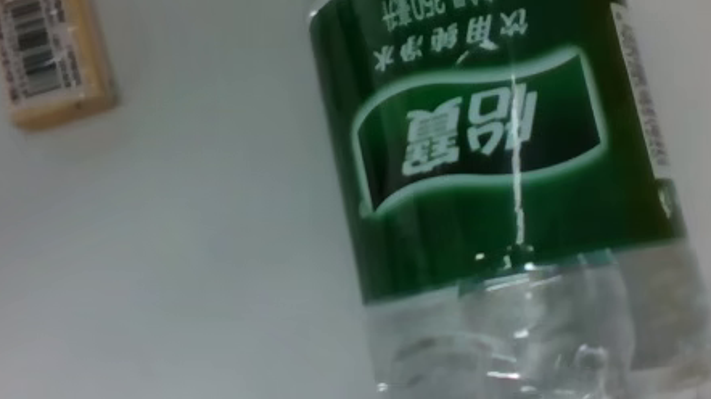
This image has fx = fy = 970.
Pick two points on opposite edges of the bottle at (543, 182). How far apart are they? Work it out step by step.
Physical span ≈ 5.6 cm
Edge pixels: (349, 220), (666, 159)
Apparent span = √((666 - 349)² + (220 - 159)²) = 323 px
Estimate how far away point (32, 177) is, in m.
0.22
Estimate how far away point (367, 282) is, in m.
0.17
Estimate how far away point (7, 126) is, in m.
0.22
